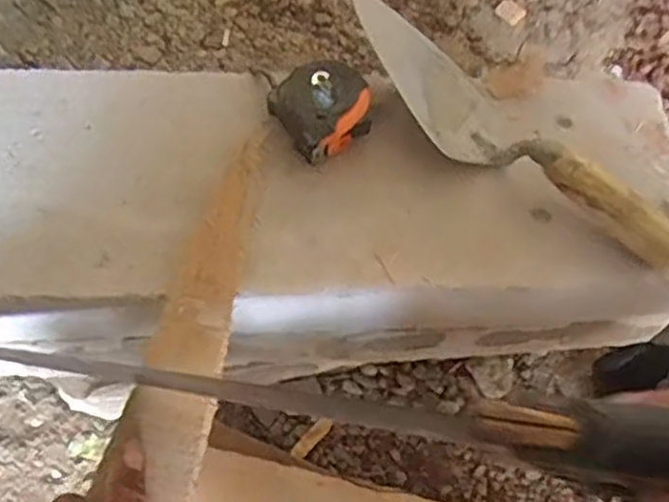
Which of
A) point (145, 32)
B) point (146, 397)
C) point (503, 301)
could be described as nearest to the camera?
point (146, 397)

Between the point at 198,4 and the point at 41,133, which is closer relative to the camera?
the point at 41,133

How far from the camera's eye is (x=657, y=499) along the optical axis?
0.302 meters

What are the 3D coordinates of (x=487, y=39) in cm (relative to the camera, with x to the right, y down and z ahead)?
(19.2, -26.6, 92.3)

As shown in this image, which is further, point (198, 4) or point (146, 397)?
point (198, 4)

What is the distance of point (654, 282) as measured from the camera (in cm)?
55.2

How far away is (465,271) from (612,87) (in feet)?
0.757

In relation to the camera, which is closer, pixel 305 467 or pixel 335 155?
pixel 335 155

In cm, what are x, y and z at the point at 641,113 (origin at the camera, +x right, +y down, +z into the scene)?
(25.5, -11.5, 61.5)

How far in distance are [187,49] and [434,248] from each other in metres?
0.485

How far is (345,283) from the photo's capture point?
0.508 metres

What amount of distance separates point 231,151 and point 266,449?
0.891ft

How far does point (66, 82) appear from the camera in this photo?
0.550m

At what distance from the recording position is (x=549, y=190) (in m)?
0.555

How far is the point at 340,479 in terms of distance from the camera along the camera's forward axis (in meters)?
0.637

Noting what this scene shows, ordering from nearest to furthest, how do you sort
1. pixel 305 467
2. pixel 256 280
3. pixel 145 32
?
pixel 256 280
pixel 305 467
pixel 145 32

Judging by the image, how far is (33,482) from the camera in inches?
24.29

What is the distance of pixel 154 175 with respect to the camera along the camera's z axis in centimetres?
52.3

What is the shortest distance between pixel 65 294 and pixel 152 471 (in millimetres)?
134

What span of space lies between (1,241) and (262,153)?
0.193 metres

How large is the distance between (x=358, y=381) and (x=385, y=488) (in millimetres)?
102

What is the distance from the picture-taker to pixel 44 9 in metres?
0.837

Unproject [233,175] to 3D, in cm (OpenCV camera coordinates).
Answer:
(-7.3, -5.5, 51.9)
